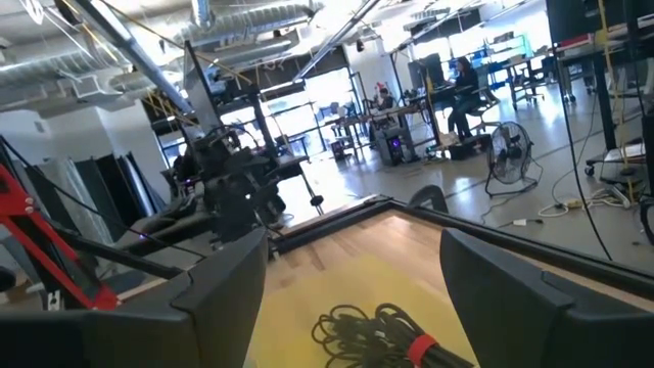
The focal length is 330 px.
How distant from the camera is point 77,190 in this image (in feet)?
12.822

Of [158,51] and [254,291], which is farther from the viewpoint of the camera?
[158,51]

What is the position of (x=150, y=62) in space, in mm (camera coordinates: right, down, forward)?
(-2136, -1520, 4041)

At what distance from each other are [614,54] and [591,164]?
91.6 centimetres

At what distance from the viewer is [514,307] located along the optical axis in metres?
0.071

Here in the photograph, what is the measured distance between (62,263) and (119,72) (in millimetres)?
5065

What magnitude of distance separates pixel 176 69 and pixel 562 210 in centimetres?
488.2

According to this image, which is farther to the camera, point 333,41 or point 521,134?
point 333,41

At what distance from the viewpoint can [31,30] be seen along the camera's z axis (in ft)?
11.445

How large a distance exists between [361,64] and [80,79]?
4.041m

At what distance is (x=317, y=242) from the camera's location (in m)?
0.781

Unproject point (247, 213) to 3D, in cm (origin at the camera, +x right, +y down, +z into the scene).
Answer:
(-16.8, 5.9, 72.8)

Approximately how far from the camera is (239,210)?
716mm

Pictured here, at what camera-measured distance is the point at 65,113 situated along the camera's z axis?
445.2cm

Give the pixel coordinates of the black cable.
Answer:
(380, 329)

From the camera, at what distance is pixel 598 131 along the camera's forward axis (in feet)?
11.674

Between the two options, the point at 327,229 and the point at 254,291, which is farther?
the point at 327,229

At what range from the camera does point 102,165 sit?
173.24 inches
